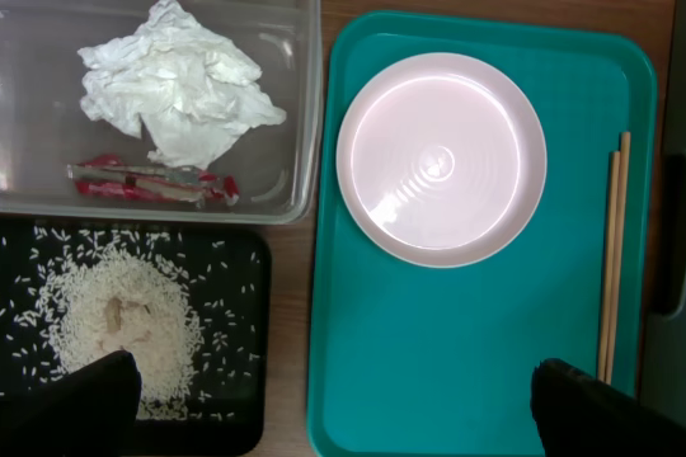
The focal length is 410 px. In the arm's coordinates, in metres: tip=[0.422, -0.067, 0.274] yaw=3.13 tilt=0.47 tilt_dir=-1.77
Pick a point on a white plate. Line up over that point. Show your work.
White plate: at (442, 141)
Where the gripper would land: (307, 267)
Offset right in the picture ≈ 0.121 m
Offset up in the picture ≈ 0.116 m
Picture right, in the arm's axes = (cos(yaw), sin(yaw)) = (cos(3.13), sin(3.13)) = (-1.000, 0.012)
Picture up, in the arm's axes = (-sin(yaw), cos(yaw)) = (-0.012, -1.000)
Move = offset right · picture right + offset up · picture up = 0.121 · (-1.000, 0.012) + 0.116 · (-0.012, -1.000) = (-0.122, -0.115) m
Goal = tip + move = (0.422, -0.067) + (-0.122, -0.115) = (0.300, -0.182) m
Distance to move = √((-0.122)² + (-0.115)²) = 0.168 m
Lined up already (within 0.02 m)? 0.168 ≥ 0.02, so no
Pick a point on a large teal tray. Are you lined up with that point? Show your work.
Large teal tray: at (433, 338)
Where the gripper would land: (307, 267)
Offset right in the picture ≈ 0.117 m
Offset up in the picture ≈ -0.066 m
Picture right, in the arm's axes = (cos(yaw), sin(yaw)) = (cos(3.13), sin(3.13)) = (-1.000, 0.012)
Picture up, in the arm's axes = (-sin(yaw), cos(yaw)) = (-0.012, -1.000)
Move = offset right · picture right + offset up · picture up = 0.117 · (-1.000, 0.012) + (-0.066) · (-0.012, -1.000) = (-0.116, 0.067) m
Goal = tip + move = (0.422, -0.067) + (-0.116, 0.067) = (0.306, 0.000) m
Distance to move = √((-0.116)² + 0.067²) = 0.134 m
Lined up (within 0.02 m)? 0.134 ≥ 0.02, so no
